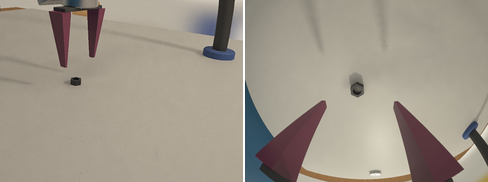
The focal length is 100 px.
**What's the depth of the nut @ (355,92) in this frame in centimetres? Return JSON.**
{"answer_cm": 15}

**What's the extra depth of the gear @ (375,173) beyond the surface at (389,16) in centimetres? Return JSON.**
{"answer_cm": 18}

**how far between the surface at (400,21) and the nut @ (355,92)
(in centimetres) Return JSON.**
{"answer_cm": 13}

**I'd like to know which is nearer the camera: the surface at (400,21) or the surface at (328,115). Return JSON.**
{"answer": "surface at (400,21)"}

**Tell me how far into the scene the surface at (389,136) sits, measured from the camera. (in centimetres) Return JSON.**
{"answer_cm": 20}

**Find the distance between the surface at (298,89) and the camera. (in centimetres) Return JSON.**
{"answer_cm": 15}

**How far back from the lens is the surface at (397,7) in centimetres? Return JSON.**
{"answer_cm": 10}

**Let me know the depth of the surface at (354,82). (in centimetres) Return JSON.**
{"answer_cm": 15}

